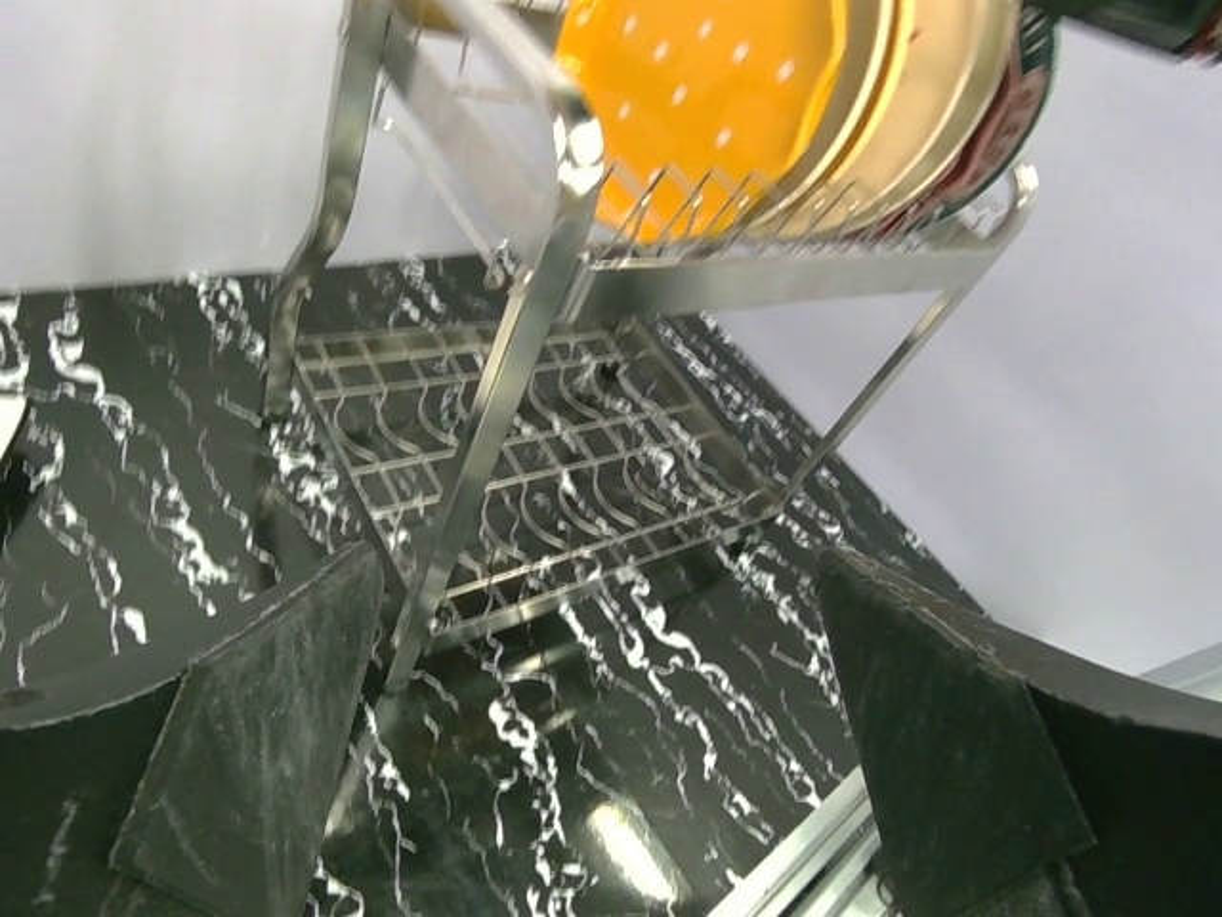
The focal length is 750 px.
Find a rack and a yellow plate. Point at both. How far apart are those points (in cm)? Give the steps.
Rack: at (531, 457), depth ≈ 73.1 cm
Yellow plate: at (701, 86), depth ≈ 39.1 cm
Offset across the image ≈ 23.0 cm
Depth offset = 73.1 - 39.1 = 34.0 cm
Straight-line distance = √(offset across the image² + depth offset²) = √(23.0² + 34.0²) = 41.0 cm
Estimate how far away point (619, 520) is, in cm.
72.2
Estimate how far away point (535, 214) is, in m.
0.300
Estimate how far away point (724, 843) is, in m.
0.551
